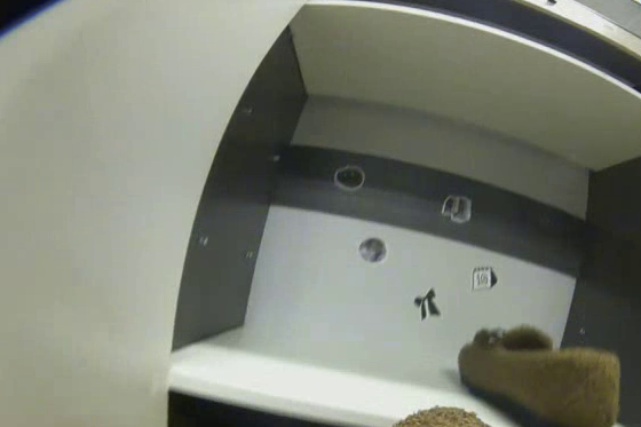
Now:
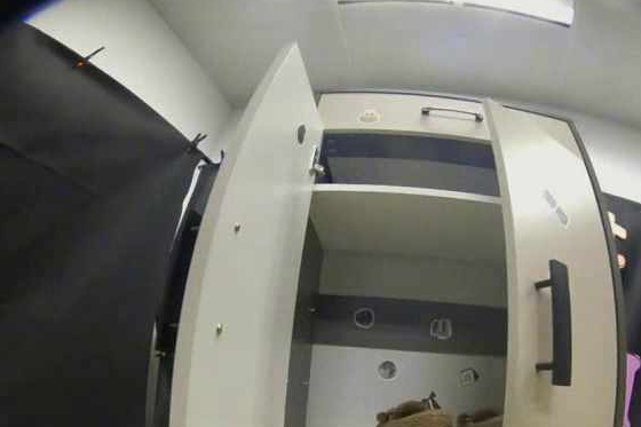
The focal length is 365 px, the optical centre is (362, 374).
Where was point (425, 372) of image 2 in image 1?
[425, 261]
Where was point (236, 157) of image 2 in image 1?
out of view
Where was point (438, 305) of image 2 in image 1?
[457, 178]
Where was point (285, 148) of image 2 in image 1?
out of view
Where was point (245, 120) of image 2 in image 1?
out of view
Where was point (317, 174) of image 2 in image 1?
out of view
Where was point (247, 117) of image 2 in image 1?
out of view
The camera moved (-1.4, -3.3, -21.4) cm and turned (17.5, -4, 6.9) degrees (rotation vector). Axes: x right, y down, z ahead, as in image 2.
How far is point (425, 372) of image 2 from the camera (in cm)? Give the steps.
Same point in image 1: (425, 261)
Lens distortion: too large to triangulate
Depth by eye ≈ 77.5 cm
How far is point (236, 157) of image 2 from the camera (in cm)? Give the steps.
Same point in image 1: out of view, so can't triangulate
Depth by eye ≈ 23.9 cm
